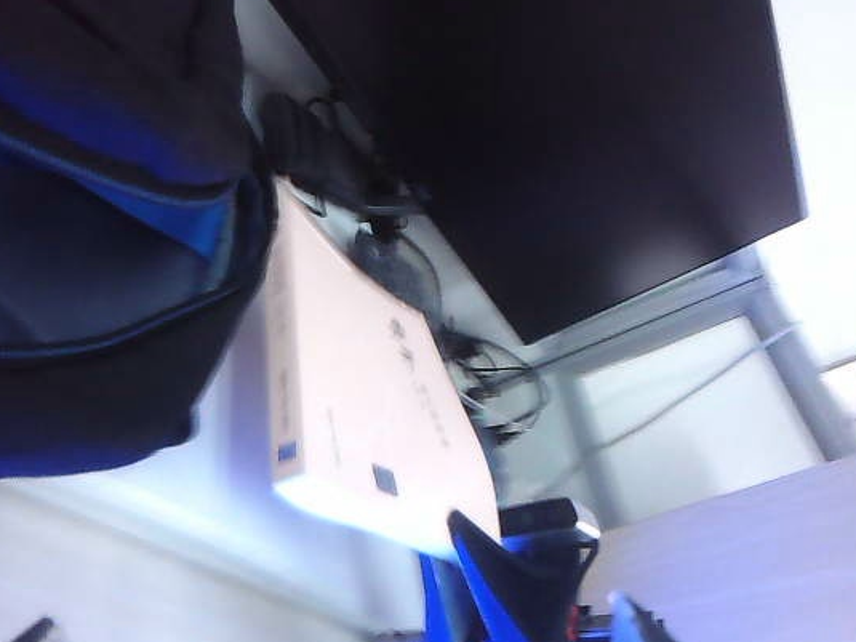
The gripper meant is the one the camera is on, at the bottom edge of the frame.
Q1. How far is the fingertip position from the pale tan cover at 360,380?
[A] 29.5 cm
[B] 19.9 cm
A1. A

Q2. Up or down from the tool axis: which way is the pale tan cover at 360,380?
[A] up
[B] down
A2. B

